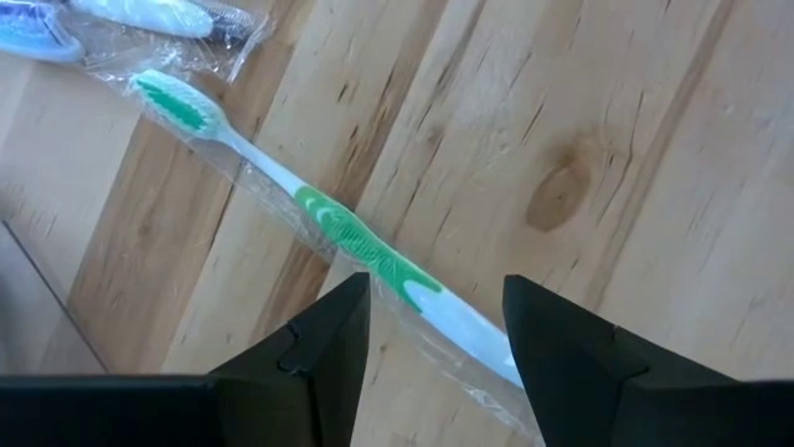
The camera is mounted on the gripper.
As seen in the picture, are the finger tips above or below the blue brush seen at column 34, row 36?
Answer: Below.
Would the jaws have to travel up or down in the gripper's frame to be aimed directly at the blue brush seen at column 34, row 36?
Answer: Up.
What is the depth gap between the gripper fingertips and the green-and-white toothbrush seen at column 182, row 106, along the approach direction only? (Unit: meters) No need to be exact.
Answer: 0.05 m.
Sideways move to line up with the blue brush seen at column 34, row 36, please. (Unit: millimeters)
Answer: Left: 142 mm.
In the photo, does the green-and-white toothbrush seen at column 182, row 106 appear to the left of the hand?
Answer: Yes.
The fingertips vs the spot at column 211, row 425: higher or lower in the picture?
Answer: Higher.
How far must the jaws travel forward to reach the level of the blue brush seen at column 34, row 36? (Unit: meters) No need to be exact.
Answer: 0.06 m.
